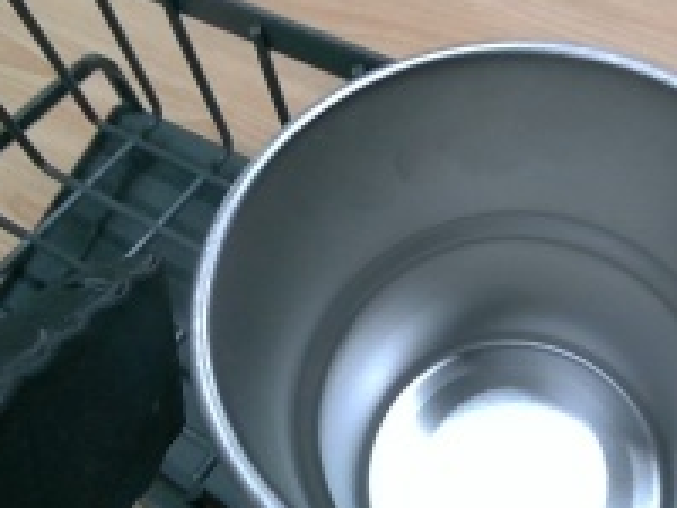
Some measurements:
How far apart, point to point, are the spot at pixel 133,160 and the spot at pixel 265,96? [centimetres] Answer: 7.6
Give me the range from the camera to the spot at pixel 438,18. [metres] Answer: 0.307
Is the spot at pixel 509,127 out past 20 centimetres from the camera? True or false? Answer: false
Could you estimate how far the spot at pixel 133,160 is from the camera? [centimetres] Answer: 23.6
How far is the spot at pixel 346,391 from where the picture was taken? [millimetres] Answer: 134
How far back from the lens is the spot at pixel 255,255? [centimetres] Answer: 10.5
